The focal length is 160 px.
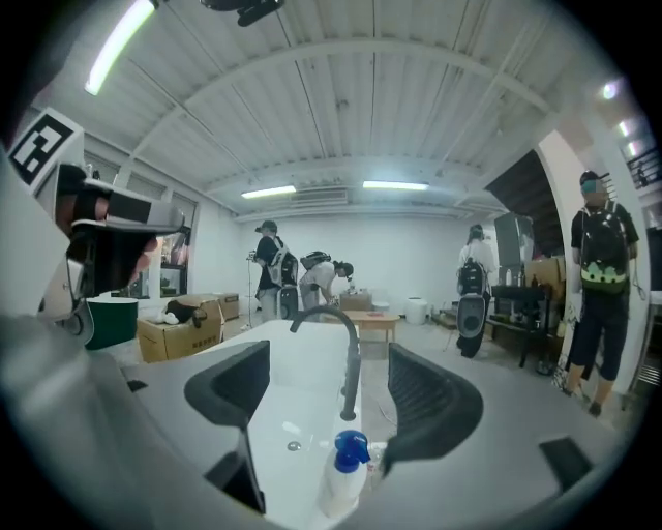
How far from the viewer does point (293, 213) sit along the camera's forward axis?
11.657 ft

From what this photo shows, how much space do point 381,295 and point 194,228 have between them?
432.5 centimetres

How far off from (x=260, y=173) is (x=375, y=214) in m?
2.661

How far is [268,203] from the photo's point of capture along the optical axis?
366.2 cm

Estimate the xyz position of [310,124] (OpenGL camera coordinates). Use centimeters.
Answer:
(-22.9, 181.6, -156.9)

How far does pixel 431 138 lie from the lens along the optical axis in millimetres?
1550

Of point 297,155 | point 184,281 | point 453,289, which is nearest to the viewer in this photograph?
point 297,155

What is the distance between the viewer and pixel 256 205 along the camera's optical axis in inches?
149.00

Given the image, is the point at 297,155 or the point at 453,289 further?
the point at 453,289

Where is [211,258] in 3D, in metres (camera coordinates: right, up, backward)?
(-2.725, 0.215, -3.128)

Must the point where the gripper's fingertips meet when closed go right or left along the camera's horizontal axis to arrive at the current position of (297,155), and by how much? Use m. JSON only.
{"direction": "left", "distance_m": 0.493}

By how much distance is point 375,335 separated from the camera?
7.963ft

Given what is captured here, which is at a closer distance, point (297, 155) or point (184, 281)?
point (297, 155)

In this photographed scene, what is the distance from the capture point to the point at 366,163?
2111 millimetres

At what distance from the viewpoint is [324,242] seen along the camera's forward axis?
12.214 ft

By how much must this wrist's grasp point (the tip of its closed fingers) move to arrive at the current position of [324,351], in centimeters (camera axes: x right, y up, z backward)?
(-2.0, -44.4, -75.2)

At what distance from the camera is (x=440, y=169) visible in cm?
186.5

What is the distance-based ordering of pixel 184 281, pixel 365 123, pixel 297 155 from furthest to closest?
pixel 184 281 → pixel 297 155 → pixel 365 123

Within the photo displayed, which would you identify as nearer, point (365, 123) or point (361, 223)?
point (365, 123)

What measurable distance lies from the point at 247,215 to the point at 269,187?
1.446 metres

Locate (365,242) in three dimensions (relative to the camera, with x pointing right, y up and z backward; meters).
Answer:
(0.861, 0.579, -3.571)

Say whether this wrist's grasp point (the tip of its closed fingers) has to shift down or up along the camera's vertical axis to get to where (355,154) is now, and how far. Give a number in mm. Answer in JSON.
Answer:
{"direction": "up", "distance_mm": 1813}

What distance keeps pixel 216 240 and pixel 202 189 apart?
4.025ft

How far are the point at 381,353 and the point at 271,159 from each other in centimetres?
332.4

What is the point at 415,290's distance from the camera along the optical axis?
334.1 centimetres

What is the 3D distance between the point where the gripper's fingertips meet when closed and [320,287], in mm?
2156

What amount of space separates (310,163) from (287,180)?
79.2 cm
